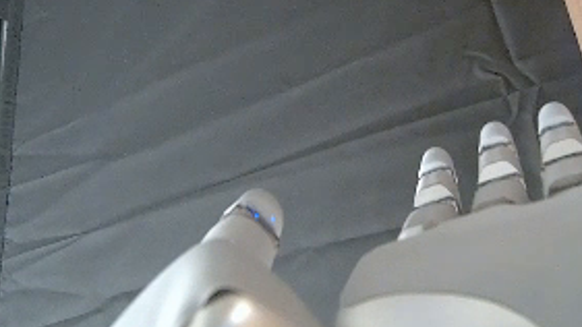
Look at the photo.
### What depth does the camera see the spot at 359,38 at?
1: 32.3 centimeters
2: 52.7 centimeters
2

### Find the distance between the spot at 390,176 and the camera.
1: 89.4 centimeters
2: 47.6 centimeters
2

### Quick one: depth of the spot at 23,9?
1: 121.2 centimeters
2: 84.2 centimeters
2

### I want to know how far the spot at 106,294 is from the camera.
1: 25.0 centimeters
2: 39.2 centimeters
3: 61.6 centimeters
3

